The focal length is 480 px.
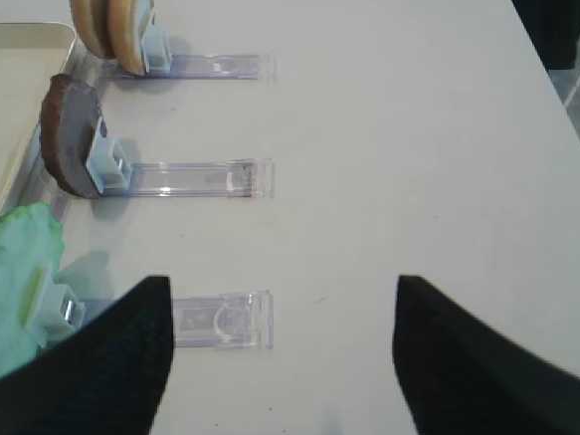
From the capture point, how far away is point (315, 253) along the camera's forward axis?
14.62 inches

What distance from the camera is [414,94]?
1.548 feet

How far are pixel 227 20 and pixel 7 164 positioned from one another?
27.5 centimetres

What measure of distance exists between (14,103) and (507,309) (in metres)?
0.465

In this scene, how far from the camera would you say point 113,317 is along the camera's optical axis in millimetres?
95

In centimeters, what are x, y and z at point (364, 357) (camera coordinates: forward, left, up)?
(32.7, -5.0, -9.3)

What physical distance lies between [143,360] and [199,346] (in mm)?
240

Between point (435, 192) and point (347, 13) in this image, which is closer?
point (435, 192)

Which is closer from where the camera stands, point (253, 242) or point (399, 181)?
point (253, 242)

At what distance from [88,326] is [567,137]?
1.508 ft

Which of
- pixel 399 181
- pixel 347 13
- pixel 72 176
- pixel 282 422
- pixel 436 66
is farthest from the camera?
pixel 347 13

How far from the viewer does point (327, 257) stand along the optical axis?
370mm

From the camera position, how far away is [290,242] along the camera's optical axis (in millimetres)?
377

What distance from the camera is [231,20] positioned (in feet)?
1.774

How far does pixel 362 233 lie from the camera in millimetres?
382

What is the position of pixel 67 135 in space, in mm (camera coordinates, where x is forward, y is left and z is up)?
(334, 154, 56)

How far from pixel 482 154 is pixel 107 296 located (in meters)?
0.328

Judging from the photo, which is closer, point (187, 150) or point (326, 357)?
point (326, 357)

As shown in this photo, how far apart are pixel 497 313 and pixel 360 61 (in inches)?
11.23

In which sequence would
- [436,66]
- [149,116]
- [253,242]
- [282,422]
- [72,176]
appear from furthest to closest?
[436,66] > [149,116] > [253,242] > [72,176] > [282,422]

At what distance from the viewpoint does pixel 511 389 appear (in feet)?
0.230

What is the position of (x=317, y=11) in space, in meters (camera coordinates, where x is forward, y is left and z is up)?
(0.552, -0.032, 0.235)

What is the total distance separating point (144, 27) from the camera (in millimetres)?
443
